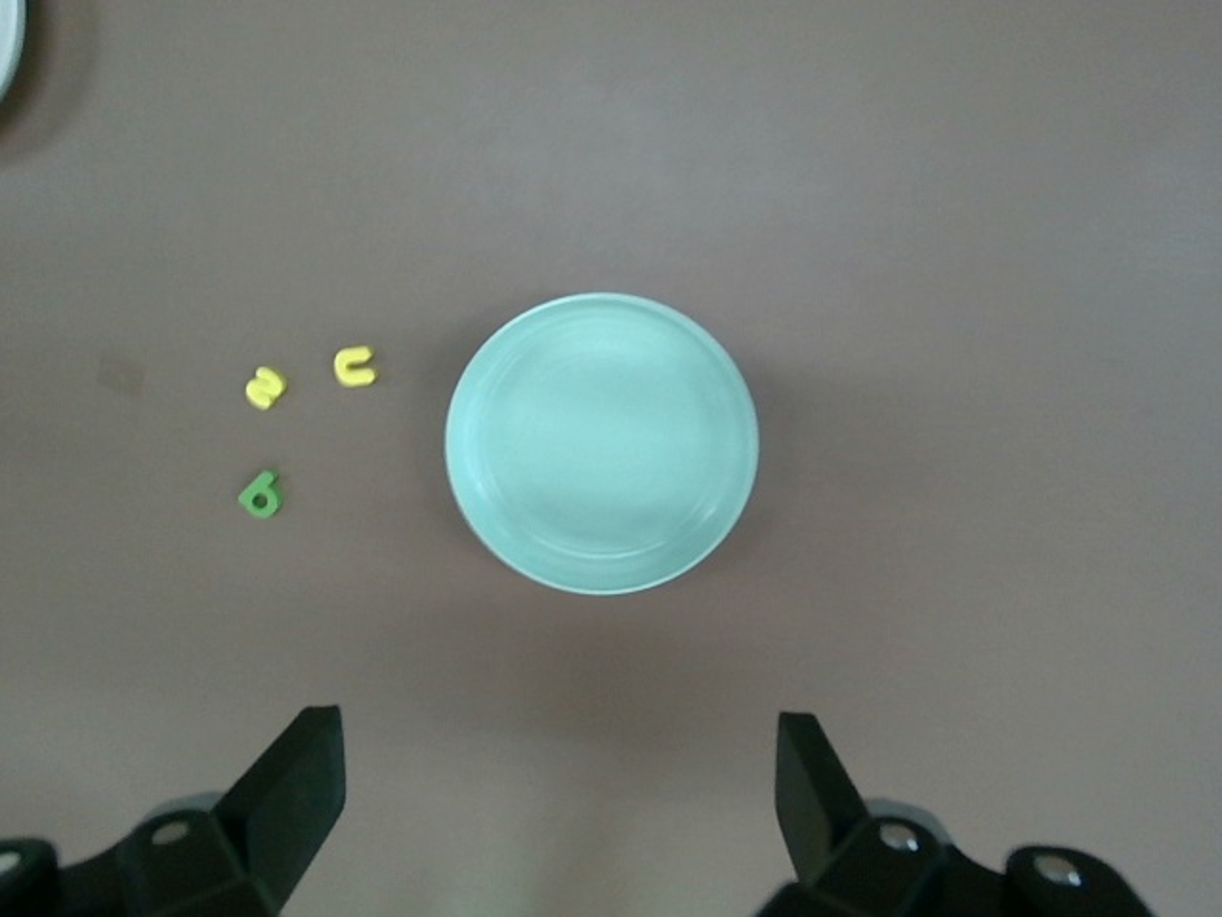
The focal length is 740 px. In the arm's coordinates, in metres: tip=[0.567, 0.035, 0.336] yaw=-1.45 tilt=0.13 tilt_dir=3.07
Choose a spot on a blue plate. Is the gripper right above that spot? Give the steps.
Blue plate: at (604, 434)
Spot straight below the gripper: (606, 427)
Offset right in the image ≈ -0.001 m
Offset up in the image ≈ -0.005 m
Image right, in the arm's axes = (cos(yaw), sin(yaw)) = (cos(-1.45), sin(-1.45)) = (0.121, -0.993)
Image up, in the arm's axes = (-sin(yaw), cos(yaw)) = (0.993, 0.121)
Move = offset right * image right + offset up * image up = -0.001 * (0.121, -0.993) + (-0.005) * (0.993, 0.121) = (-0.005, 0.000) m
Target = tip + move = (0.567, 0.035) + (-0.005, 0.000) = (0.562, 0.035) m
Distance to move = sqrt((-0.005)^2 + 0.000^2) = 0.005 m
Lined up (within 0.02 m)? 0.005 < 0.02, so yes
